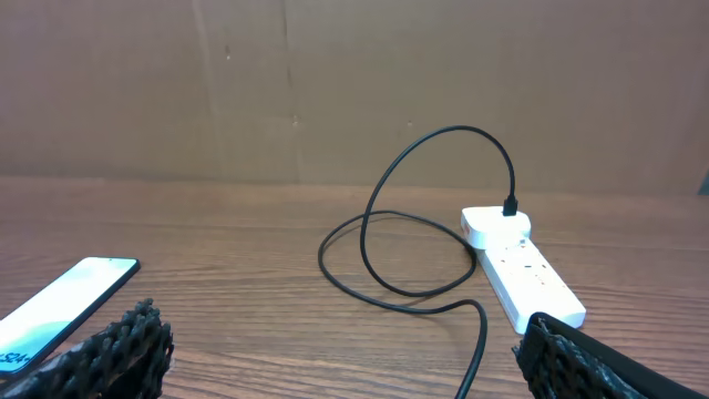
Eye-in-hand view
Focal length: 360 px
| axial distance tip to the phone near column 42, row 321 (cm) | 18.7 |
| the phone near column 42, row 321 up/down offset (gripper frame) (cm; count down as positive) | 17.9 |
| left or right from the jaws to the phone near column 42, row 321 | left |
